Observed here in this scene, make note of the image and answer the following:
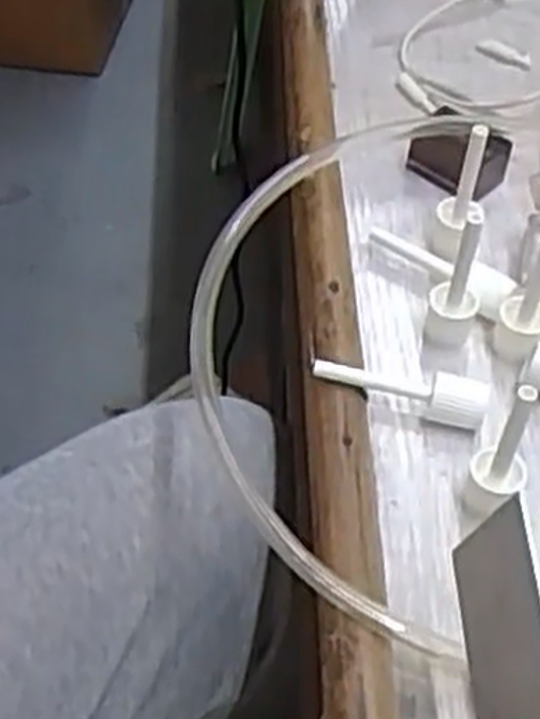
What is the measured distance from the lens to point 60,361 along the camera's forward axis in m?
1.32

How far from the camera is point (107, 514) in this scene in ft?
1.41

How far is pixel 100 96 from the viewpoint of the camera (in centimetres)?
161.5

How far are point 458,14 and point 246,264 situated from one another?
1.133 feet

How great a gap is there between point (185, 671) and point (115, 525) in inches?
2.80

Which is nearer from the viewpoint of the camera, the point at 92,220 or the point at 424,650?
the point at 424,650

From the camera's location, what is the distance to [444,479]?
39.0cm

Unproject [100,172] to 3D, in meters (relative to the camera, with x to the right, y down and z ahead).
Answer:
(-0.248, -0.272, 1.523)

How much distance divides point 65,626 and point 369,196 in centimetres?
23.3

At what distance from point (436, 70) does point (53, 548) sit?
311 millimetres

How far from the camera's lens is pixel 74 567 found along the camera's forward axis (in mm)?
421

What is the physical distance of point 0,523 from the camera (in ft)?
1.44

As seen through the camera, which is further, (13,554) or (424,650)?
(13,554)

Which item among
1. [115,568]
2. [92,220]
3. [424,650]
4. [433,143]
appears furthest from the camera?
[92,220]

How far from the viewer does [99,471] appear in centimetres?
44.6

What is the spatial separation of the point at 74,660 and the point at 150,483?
78 mm

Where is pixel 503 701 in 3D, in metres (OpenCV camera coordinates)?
(0.057, 0.084, 0.264)

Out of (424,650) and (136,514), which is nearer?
(424,650)

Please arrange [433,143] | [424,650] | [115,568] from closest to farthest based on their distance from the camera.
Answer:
1. [424,650]
2. [115,568]
3. [433,143]

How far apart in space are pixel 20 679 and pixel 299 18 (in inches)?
14.10

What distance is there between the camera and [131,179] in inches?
59.49

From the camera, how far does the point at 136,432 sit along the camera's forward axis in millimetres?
461

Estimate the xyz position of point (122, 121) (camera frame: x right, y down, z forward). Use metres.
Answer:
(-0.222, -0.357, 1.573)
